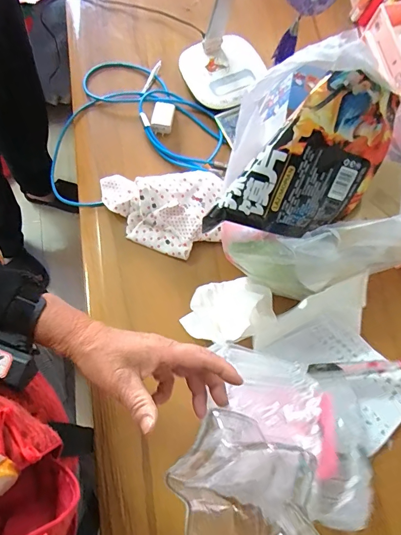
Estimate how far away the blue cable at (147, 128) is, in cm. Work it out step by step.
Edges: (51, 159), (225, 138)
Physical size ~ 32.0 cm
Size in the image = sqrt((225 - 51)**2 + (159 - 138)**2) = 175 px
Focal length ~ 380 px
Depth = focal length * physical size / size in the image = 380 * 32.0 / 175 = 69.5 cm
